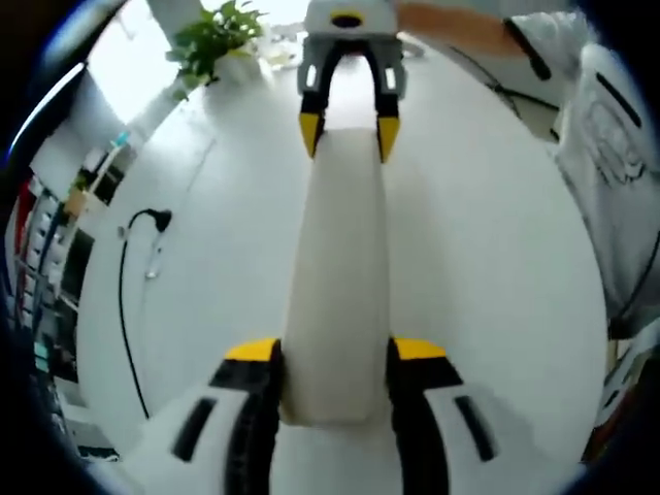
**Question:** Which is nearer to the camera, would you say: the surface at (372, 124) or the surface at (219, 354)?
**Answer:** the surface at (219, 354)

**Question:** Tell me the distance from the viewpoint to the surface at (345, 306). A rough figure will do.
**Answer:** roughly 10 centimeters

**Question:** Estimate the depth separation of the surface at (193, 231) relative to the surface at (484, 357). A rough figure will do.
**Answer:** roughly 12 centimeters

